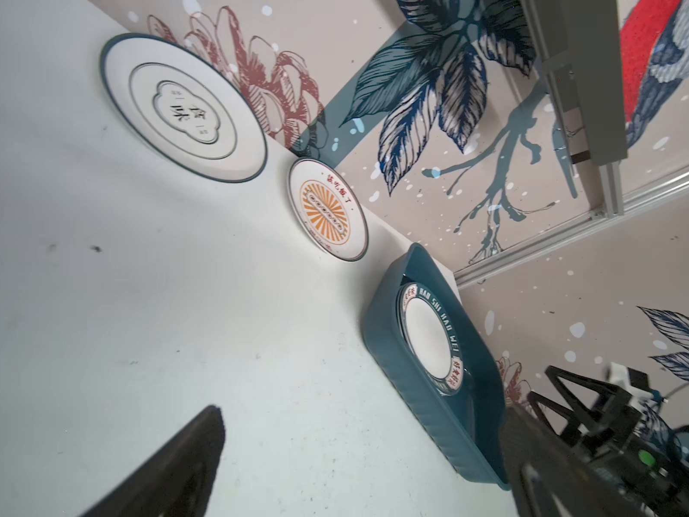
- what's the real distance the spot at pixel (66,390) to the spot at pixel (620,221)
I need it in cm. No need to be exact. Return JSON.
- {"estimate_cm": 98}
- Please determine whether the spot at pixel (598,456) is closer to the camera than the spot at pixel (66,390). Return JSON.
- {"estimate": false}
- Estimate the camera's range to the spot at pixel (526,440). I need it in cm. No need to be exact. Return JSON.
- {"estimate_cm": 8}
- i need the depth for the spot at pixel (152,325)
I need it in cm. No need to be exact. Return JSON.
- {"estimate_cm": 24}
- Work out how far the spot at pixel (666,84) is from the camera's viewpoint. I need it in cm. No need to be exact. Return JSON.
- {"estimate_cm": 45}
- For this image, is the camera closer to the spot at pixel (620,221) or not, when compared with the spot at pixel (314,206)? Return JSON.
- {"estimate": false}
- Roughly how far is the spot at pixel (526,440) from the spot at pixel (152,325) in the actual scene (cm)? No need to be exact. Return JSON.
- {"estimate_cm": 26}
